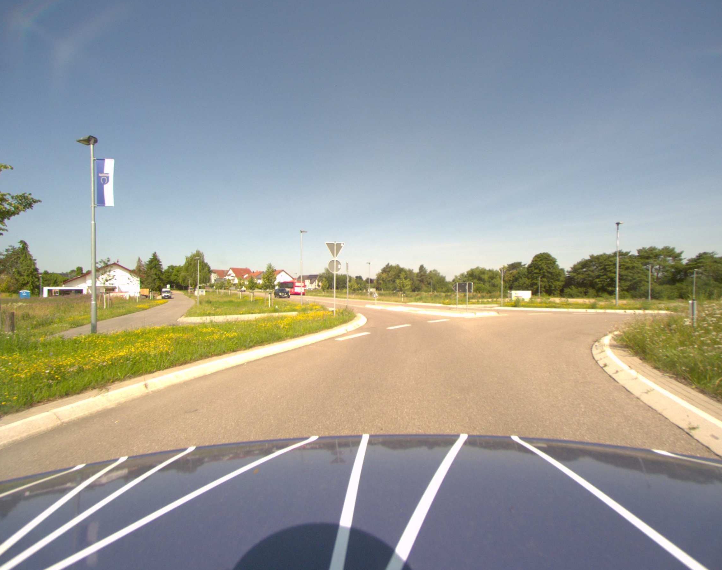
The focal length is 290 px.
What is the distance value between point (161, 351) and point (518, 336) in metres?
9.74

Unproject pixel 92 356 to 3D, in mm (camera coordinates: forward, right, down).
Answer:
(6017, -5482, 1470)

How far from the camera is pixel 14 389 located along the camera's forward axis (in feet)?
13.3

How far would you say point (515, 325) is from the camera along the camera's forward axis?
11976 millimetres

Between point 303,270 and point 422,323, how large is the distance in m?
14.5

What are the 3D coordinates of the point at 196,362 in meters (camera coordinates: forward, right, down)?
(5.76, -3.24, 1.51)

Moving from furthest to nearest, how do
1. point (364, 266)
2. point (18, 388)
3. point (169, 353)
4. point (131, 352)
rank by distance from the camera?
point (364, 266), point (169, 353), point (131, 352), point (18, 388)

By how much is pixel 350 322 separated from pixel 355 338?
3.32 metres

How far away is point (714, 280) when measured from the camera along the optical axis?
182ft

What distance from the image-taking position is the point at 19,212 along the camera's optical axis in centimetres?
637

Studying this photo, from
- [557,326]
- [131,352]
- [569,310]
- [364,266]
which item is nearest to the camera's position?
[131,352]

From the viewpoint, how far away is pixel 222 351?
21.8 feet

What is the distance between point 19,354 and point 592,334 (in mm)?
14612

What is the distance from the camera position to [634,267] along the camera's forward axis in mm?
67714

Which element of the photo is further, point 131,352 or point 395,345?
point 395,345

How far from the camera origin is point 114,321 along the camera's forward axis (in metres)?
17.2

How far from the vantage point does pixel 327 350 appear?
7796mm

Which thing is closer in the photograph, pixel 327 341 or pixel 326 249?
pixel 327 341

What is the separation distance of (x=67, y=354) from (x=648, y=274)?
311 ft

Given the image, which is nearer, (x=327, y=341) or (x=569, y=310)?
(x=327, y=341)

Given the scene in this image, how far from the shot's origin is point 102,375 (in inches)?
188

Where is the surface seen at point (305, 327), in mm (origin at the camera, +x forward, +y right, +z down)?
(9853, -1876, 1440)

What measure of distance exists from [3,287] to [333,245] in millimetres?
98491
